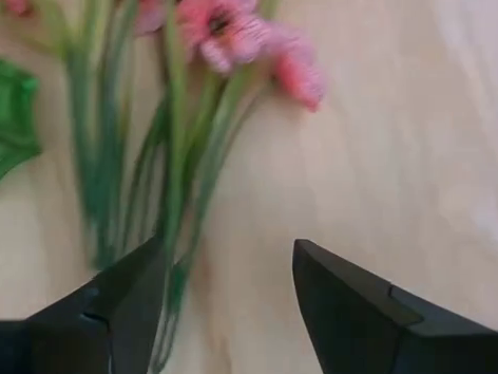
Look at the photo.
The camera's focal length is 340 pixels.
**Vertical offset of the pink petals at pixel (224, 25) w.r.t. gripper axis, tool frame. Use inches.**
2.7 inches up

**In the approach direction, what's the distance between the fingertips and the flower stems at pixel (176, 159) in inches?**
Approx. 1.5 inches

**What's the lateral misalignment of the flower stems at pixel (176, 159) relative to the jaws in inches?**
0.8 inches left

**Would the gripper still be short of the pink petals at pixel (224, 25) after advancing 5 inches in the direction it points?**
No

